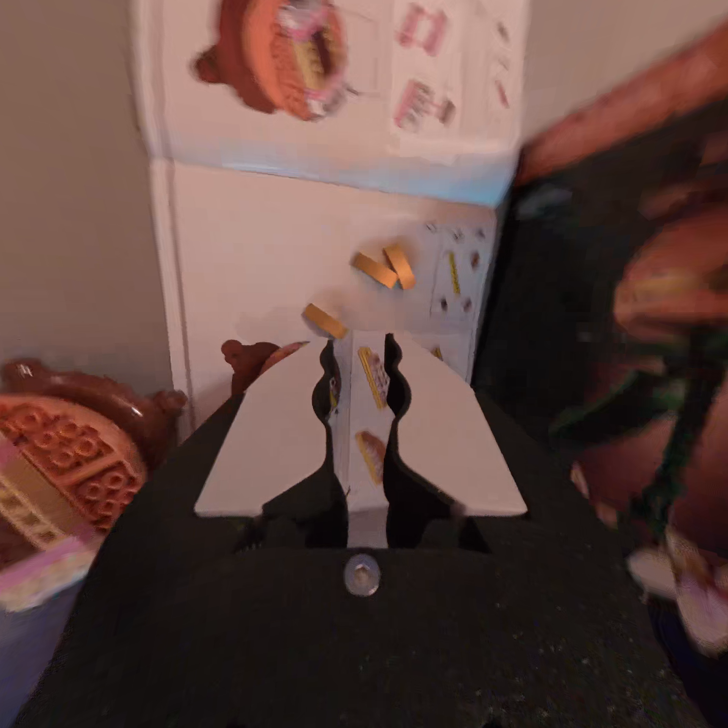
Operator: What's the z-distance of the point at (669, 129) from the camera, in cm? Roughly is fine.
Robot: 10 centimetres.
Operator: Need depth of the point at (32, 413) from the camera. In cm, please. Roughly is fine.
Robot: 10 centimetres.
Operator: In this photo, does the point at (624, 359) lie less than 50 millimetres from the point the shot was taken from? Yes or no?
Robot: No.
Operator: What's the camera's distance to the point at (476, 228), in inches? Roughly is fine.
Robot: 7 inches.
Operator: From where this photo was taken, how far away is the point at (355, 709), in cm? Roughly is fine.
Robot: 4 centimetres.
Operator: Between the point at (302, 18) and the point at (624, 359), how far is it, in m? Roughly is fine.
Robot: 0.19 metres.
